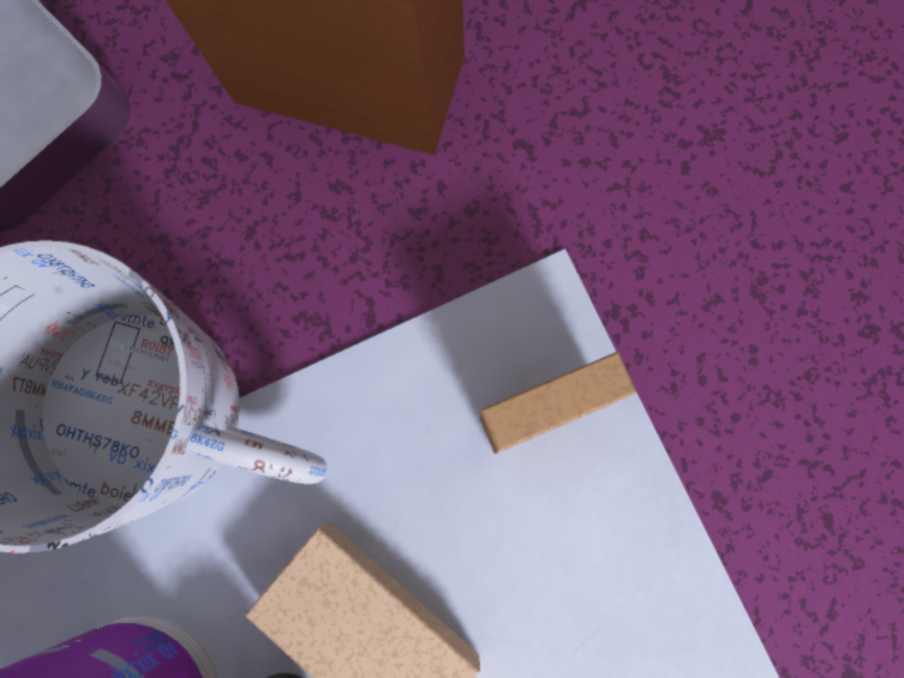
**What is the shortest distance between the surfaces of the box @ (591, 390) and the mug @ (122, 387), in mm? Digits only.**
57

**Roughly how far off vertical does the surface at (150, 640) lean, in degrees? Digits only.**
0

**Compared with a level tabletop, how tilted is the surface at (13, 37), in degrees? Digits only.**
0

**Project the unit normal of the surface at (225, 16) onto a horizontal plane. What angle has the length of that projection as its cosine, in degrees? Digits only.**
0

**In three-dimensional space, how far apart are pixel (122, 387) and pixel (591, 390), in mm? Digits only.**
193

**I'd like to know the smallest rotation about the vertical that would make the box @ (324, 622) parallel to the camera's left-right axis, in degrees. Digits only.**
40

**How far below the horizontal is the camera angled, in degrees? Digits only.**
81

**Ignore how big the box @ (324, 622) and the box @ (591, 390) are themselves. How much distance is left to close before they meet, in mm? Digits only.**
63

